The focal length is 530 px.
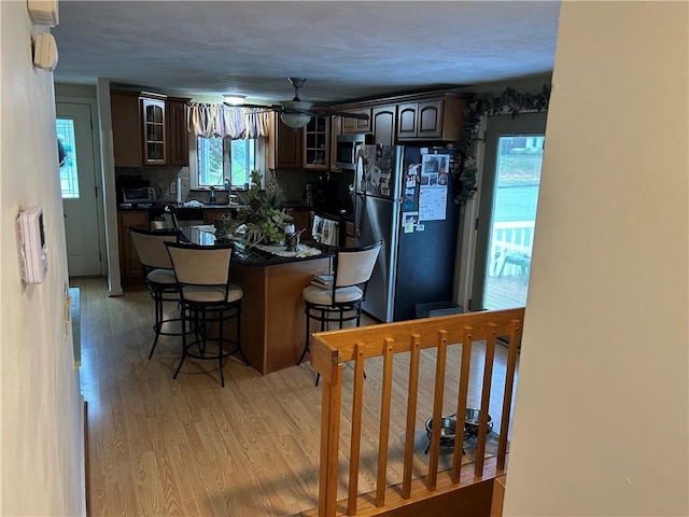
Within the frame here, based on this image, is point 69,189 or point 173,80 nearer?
point 173,80

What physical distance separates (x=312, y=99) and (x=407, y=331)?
4.93 meters

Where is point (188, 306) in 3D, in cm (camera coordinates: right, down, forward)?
(-113, 35, 387)

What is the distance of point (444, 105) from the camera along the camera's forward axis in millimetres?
4844

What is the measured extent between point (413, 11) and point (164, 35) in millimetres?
1470

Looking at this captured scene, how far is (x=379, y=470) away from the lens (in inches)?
93.9

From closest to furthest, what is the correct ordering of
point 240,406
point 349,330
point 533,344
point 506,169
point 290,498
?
point 533,344, point 349,330, point 290,498, point 240,406, point 506,169

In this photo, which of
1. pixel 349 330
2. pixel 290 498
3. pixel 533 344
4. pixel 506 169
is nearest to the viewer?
pixel 533 344

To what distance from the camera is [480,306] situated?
17.0 ft

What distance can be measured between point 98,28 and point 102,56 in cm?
109

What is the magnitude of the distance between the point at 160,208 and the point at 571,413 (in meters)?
5.73

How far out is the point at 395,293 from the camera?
5.14 metres

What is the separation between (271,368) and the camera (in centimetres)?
406

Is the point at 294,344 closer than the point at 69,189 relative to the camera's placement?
Yes

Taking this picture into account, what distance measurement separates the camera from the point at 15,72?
2.79 ft

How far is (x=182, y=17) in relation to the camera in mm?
2557

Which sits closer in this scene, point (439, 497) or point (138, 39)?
point (439, 497)

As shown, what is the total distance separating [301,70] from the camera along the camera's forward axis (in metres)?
4.14

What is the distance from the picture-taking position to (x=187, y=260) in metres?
3.53

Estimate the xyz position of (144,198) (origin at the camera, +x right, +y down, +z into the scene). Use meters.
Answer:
(-2.43, -0.73, 6.46)

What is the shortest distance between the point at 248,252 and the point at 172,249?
24.9 inches

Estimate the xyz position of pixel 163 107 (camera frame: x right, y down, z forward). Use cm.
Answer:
(-212, -177, 620)

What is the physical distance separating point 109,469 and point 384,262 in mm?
3012
